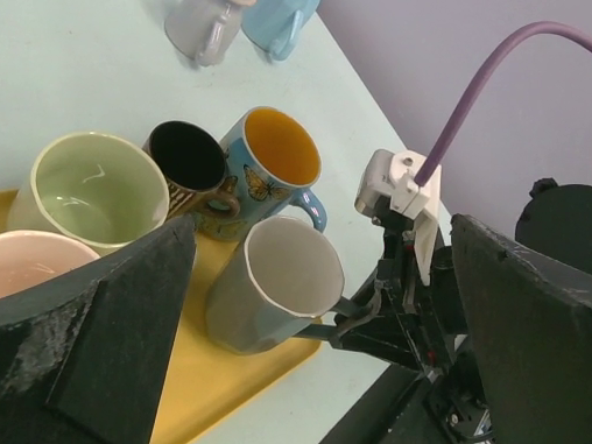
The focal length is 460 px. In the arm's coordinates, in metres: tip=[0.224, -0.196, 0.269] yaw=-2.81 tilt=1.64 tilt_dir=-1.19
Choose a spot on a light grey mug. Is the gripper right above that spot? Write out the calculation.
Light grey mug: pixel (280, 281)
Where the gripper would land: (71, 414)
Offset right in the picture ≈ 0.103 m
Offset up in the picture ≈ 0.099 m
Picture right, in the arm's axes = (cos(yaw), sin(yaw)) = (cos(-2.81), sin(-2.81)) = (-0.946, -0.326)
Picture up, in the arm's axes = (-sin(yaw), cos(yaw)) = (0.326, -0.946)
Move = offset right × picture right + offset up × picture up = 0.103 × (-0.946, -0.326) + 0.099 × (0.326, -0.946) = (-0.065, -0.127) m
Target = tip + move = (0.224, -0.196) + (-0.065, -0.127) = (0.159, -0.323) m
Distance to move = √((-0.065)² + (-0.127)²) = 0.143 m
Lined up (within 0.02 m)? 0.143 ≥ 0.02, so no
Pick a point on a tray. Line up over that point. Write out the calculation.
Tray: pixel (210, 381)
Where the gripper would land: (71, 414)
Offset right in the picture ≈ 0.093 m
Offset up in the picture ≈ 0.041 m
Picture right, in the arm's axes = (cos(yaw), sin(yaw)) = (cos(-2.81), sin(-2.81)) = (-0.946, -0.326)
Picture up, in the arm's axes = (-sin(yaw), cos(yaw)) = (0.326, -0.946)
Move = offset right × picture right + offset up × picture up = 0.093 × (-0.946, -0.326) + 0.041 × (0.326, -0.946) = (-0.075, -0.069) m
Target = tip + move = (0.224, -0.196) + (-0.075, -0.069) = (0.149, -0.265) m
Distance to move = √((-0.075)² + (-0.069)²) = 0.102 m
Already lined up (within 0.02 m)? 0.102 ≥ 0.02, so no
